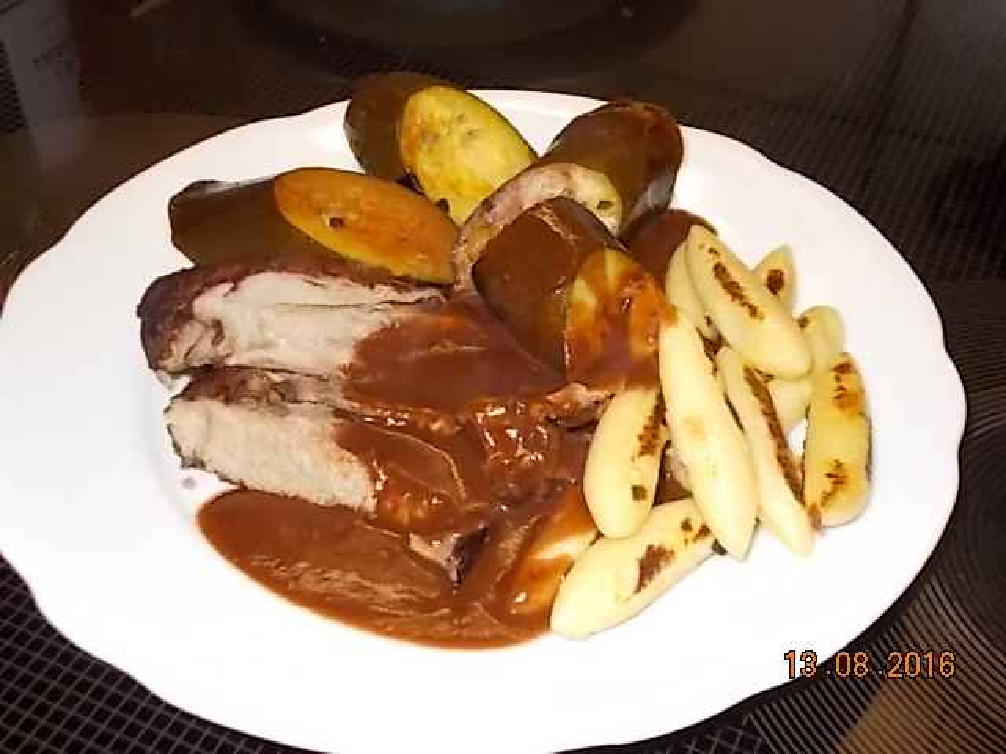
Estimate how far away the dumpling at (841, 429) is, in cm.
32.1
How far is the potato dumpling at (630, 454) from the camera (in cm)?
32.0
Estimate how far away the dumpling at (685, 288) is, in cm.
36.5
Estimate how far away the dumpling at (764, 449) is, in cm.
31.8
